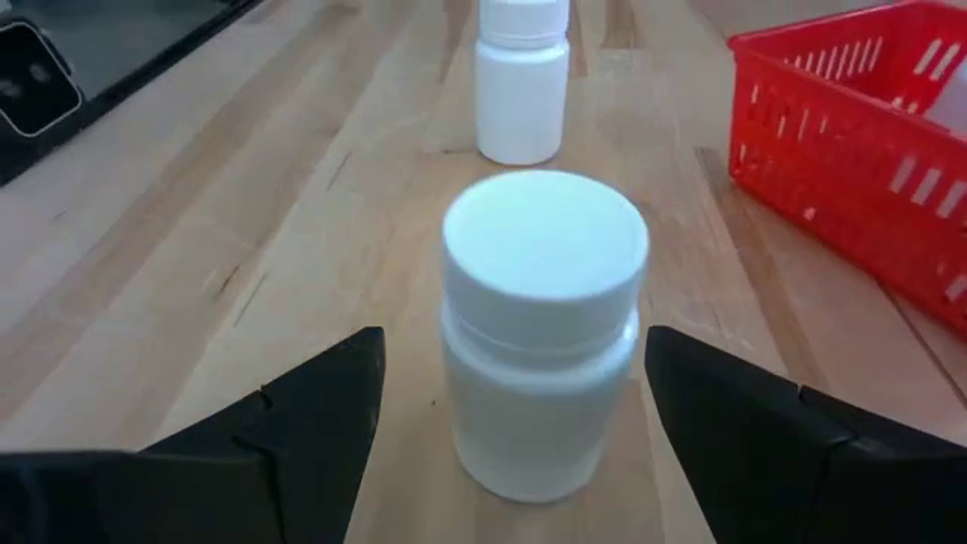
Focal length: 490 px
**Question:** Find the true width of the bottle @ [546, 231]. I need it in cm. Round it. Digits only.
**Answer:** 4

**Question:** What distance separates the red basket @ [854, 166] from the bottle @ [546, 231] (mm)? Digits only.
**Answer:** 135

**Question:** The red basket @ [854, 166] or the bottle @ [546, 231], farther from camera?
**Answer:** red basket

